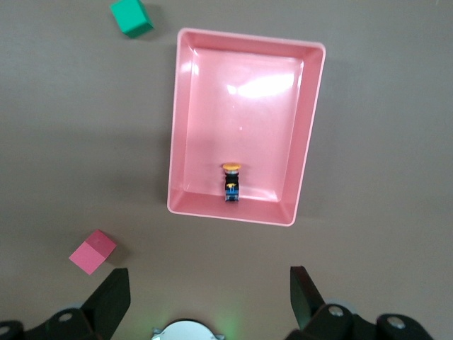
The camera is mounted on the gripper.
> How deep is the tray near x=240, y=106 relative to the fingertips, in the gripper's pointing direction in inches? Just the number.
16.3
> Find the gripper displacement, left-right and up-down in the camera view, that aligns it with the tray near x=240, y=106. Answer in inches.
1.6 to the right / 5.7 up
